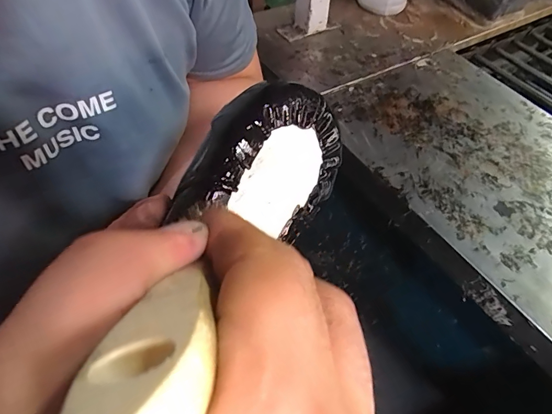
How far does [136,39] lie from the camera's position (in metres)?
0.24

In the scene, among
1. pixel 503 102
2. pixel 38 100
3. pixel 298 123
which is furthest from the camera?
pixel 503 102

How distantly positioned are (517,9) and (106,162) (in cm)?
81.2

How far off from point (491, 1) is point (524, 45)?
0.19 m

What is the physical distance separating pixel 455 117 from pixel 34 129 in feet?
1.61

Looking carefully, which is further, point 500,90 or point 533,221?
point 500,90

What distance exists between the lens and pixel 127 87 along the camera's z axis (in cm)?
24.9

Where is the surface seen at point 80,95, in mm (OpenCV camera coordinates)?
(-113, -65, 227)

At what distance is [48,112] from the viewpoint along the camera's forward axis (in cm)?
22.5

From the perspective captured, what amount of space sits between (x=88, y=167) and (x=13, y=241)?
62mm

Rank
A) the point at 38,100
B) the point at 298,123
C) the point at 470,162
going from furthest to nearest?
the point at 470,162
the point at 38,100
the point at 298,123

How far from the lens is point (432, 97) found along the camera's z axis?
0.54 meters

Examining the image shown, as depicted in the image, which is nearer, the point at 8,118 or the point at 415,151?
the point at 8,118

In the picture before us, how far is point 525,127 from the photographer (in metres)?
0.51

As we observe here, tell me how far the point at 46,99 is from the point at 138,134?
64 millimetres

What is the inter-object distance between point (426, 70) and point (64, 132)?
0.53 m

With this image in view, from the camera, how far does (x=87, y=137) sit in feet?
0.81

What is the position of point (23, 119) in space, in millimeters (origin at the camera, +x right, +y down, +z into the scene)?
(-136, -47, 213)

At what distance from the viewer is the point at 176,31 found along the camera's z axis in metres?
0.27

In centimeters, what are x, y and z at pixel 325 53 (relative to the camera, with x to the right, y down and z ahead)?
(7.9, -24.1, 59.3)

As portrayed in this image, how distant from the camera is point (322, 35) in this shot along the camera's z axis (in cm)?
61.8

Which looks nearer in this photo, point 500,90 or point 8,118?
point 8,118

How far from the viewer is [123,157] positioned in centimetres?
27.1
